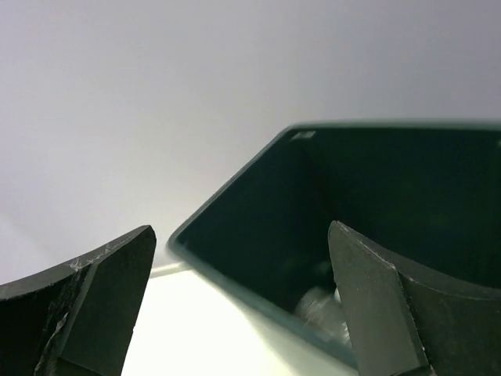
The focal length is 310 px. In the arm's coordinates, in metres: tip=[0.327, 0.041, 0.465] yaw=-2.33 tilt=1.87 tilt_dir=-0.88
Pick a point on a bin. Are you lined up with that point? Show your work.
Bin: pixel (236, 215)
Where the gripper would land if lowered straight down: (305, 341)
Error right in the picture ~ -0.068 m
Error up in the picture ~ 0.197 m
Picture right, in the arm's axes = (cos(yaw), sin(yaw)) = (cos(-2.33), sin(-2.33)) = (-0.688, -0.725)
Picture up, in the arm's axes = (-sin(yaw), cos(yaw)) = (0.725, -0.688)
Move = error right * picture right + error up * picture up = -0.068 * (-0.688, -0.725) + 0.197 * (0.725, -0.688) = (0.190, -0.086) m
Target = tip + move = (0.327, 0.041) + (0.190, -0.086) = (0.517, -0.045) m
Distance to move = sqrt(0.190**2 + (-0.086)**2) = 0.209 m
Lined up (within 0.02 m)? 0.209 >= 0.02, so no
